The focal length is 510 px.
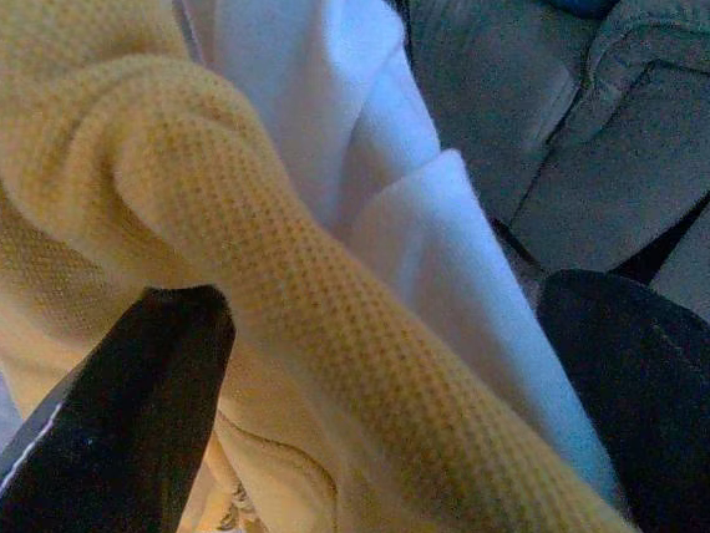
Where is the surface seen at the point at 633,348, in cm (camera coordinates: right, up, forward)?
(4.1, -1.2, 7.4)

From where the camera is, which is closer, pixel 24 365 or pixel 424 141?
pixel 424 141

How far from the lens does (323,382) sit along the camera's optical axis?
0.058 meters

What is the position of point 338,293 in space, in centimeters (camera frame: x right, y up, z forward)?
(-0.2, -0.3, 5.7)

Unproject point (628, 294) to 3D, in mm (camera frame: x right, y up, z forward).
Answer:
(44, -5, 81)

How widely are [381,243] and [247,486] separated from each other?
0.093 metres

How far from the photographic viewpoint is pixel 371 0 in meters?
0.082

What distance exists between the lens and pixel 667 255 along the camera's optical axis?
70.5 centimetres

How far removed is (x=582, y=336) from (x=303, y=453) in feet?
0.216

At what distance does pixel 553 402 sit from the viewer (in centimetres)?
6.8

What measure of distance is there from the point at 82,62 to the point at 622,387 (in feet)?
0.276

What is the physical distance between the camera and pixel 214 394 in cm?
9.0

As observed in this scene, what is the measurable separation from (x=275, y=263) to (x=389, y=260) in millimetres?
22

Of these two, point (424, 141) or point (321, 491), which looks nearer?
point (424, 141)

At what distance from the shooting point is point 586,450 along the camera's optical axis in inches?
2.68

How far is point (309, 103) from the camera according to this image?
0.078m

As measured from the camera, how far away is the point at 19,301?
85 mm

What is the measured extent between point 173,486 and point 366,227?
0.047 m

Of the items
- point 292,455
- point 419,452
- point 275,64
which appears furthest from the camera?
point 292,455

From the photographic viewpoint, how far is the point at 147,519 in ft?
0.220

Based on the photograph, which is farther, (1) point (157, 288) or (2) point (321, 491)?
(2) point (321, 491)

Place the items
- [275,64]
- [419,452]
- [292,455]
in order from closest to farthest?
[419,452]
[275,64]
[292,455]
